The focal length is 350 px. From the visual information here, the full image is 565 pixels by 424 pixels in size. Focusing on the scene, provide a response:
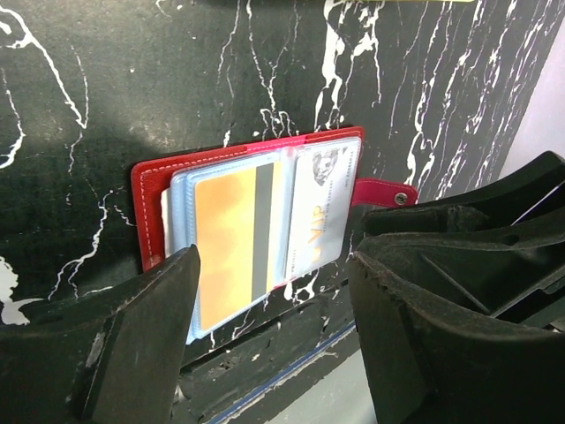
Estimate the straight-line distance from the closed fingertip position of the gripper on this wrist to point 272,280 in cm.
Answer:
7.0

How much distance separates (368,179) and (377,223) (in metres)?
0.038

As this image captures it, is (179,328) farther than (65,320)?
Yes

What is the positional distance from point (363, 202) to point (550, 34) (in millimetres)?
463

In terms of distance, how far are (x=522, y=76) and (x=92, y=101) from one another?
556mm

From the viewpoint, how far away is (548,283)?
0.565 feet

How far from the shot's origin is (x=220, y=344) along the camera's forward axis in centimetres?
22.1

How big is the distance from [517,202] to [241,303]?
0.582ft

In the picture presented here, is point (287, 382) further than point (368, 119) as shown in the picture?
Yes

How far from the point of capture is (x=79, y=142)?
0.120 metres

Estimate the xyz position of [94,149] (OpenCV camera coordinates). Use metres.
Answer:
(-0.066, -0.024, 0.125)

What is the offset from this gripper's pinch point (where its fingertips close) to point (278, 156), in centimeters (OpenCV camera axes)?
(0.3, -4.9, 3.1)

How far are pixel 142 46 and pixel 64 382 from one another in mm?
110

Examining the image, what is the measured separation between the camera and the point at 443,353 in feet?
0.211

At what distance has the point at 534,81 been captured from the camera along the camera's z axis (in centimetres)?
53.0

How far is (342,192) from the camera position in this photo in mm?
235

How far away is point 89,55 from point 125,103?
19mm

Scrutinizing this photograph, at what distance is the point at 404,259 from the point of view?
8.13 inches

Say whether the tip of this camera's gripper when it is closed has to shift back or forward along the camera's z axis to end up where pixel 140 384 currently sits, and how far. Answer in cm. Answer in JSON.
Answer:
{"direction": "back", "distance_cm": 6.0}

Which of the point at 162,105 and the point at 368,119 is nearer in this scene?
the point at 162,105

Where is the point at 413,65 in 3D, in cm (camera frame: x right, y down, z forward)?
(10.3, -11.2, 25.8)

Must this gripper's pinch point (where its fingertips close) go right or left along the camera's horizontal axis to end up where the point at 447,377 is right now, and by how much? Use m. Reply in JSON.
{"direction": "right", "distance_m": 0.033}

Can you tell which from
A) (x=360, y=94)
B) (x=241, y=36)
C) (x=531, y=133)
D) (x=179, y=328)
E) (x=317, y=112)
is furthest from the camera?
(x=531, y=133)

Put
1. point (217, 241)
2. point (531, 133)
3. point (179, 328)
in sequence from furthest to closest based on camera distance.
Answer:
point (531, 133) → point (217, 241) → point (179, 328)

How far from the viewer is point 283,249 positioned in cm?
21.3

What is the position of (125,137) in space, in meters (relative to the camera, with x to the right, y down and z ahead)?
(-0.057, -0.029, 0.131)

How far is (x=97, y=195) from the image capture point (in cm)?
13.2
